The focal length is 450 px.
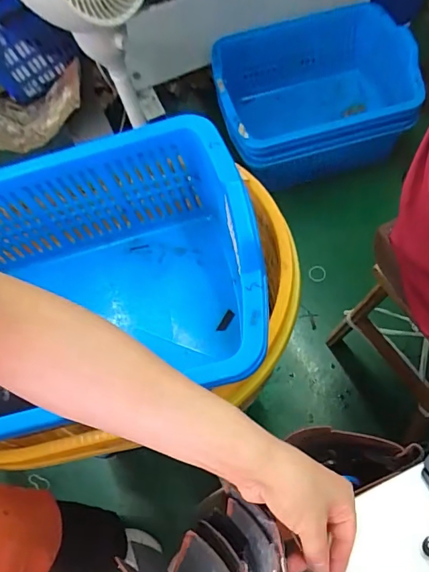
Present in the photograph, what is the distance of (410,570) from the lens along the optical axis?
0.332 metres

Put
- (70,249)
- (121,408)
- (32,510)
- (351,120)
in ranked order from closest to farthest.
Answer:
(121,408) < (32,510) < (70,249) < (351,120)

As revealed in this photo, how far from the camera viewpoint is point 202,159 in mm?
743

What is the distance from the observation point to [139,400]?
1.021 ft

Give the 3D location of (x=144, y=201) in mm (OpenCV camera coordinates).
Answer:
(-111, -129, 837)

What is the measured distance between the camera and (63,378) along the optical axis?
30.4cm

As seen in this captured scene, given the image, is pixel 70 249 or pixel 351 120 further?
pixel 351 120

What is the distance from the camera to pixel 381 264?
789mm

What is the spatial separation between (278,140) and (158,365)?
107.7cm

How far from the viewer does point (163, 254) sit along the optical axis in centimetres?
85.2

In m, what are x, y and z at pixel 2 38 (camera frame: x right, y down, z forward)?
(-0.494, -0.565, 1.340)

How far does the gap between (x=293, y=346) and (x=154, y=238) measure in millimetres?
554

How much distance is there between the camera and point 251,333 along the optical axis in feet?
1.860

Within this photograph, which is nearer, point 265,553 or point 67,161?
point 265,553

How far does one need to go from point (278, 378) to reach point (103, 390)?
95.3 centimetres

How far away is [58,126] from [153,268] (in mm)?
672

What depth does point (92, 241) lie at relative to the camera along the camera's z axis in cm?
89.4

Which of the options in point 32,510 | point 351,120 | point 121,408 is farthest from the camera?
point 351,120

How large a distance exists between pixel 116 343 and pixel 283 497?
0.157 m

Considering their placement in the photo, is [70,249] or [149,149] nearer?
[149,149]

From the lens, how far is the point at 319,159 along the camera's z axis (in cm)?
135.3

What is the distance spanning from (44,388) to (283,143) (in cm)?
112.0

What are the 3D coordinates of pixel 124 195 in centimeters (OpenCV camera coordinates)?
(-14.2, -13.5, 83.2)
